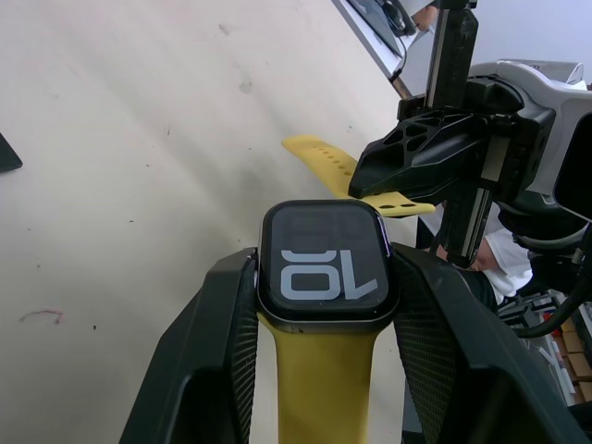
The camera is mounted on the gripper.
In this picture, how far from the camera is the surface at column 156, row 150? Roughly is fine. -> approx. 7 in
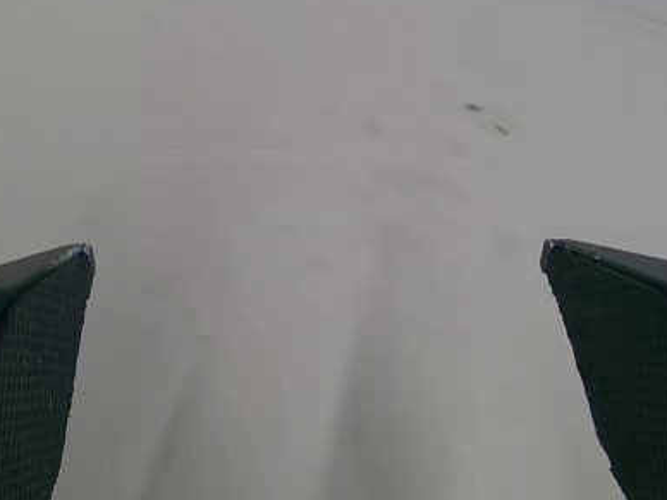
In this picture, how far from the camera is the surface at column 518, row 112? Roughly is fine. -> approx. 10 in
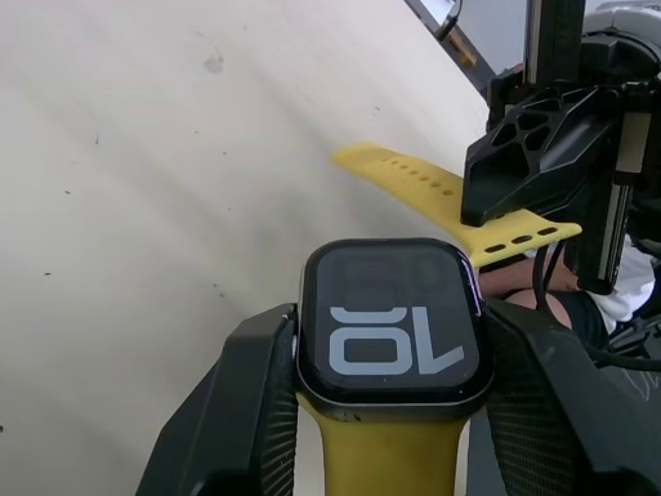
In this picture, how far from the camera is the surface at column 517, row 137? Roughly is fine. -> approx. 5 in
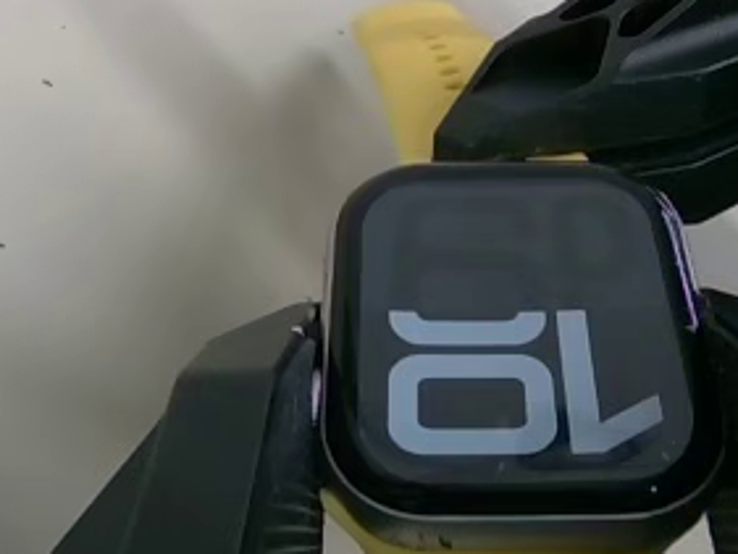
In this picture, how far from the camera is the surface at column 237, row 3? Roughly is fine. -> approx. 9 in
